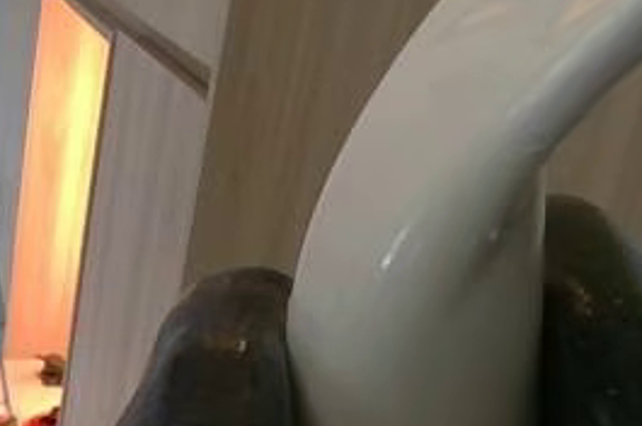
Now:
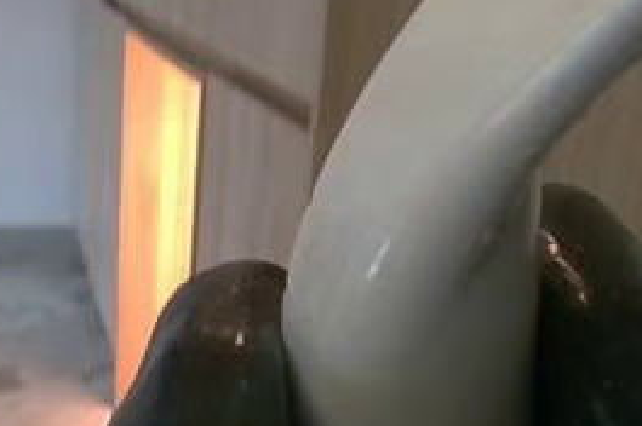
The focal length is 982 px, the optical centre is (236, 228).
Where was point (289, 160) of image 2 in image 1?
[187, 125]
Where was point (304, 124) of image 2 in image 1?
[203, 89]
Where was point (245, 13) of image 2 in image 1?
out of view
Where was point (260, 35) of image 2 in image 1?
out of view
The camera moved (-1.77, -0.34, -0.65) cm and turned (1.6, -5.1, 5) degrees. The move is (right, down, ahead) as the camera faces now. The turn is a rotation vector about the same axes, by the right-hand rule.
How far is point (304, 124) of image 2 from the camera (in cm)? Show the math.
Match in image 1: (203, 89)
Lens distortion: small
With the camera's turn undone = (203, 89) rotated by (-1.6, 5.1, -5) degrees = (280, 116)
Disparity in x = 280 − 304 = -24 px
Pixels from centre = 280 − 236 = 44 px
Depth = (focal length × move right − pixels from centre × move ahead) / disparity = (982 × (-1.77) − 44 × (-0.65)) / (-24) = (-1738.14 − (-28.6)) / (-24) = -1709.54 / (-24) = 71.2 cm
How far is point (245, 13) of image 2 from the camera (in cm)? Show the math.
Match in image 1: out of view, so can't triangulate
Estimated depth ≈ 88.2 cm
